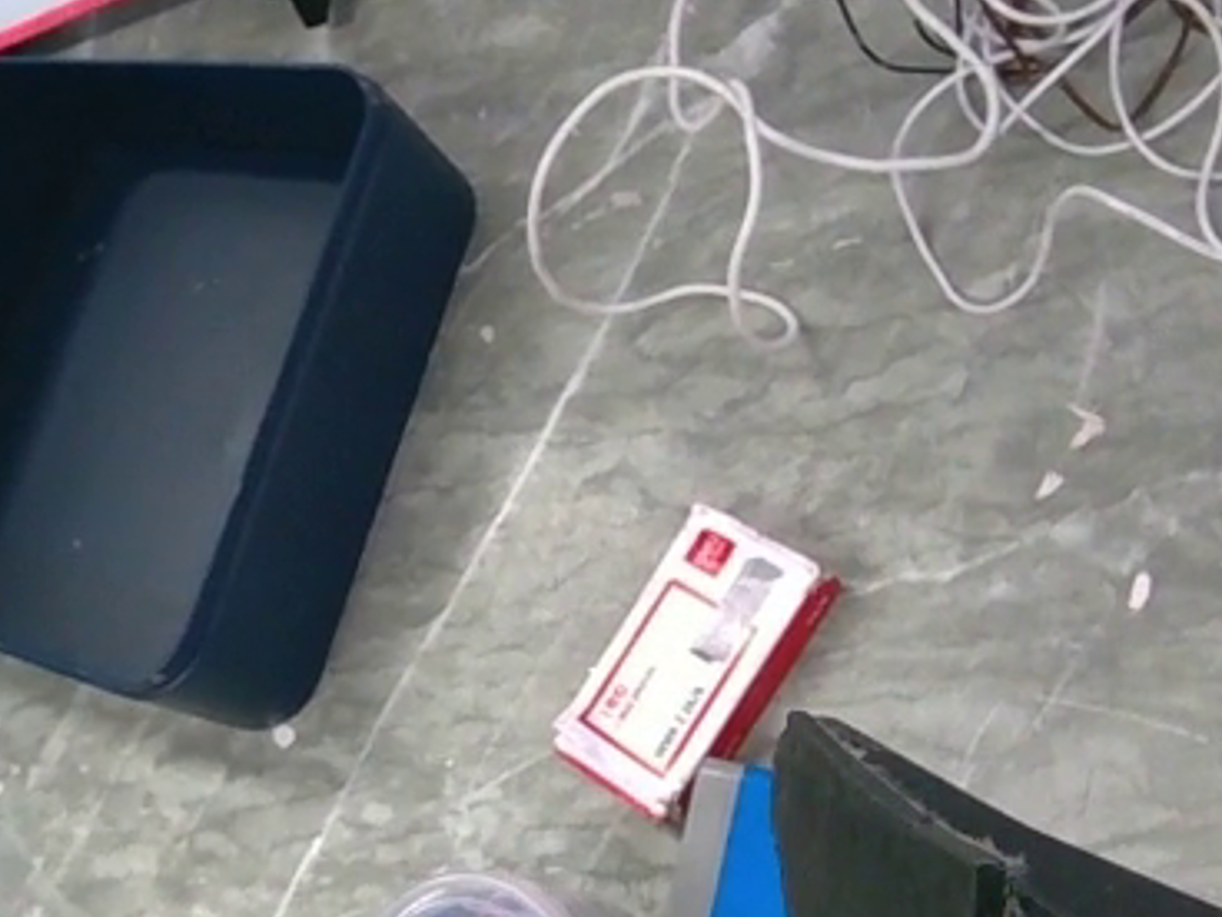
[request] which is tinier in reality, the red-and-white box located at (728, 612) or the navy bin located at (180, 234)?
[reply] The red-and-white box
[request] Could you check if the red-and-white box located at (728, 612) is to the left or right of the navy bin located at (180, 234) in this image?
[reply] Right
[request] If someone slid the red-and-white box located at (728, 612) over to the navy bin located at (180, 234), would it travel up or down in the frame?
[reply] Up
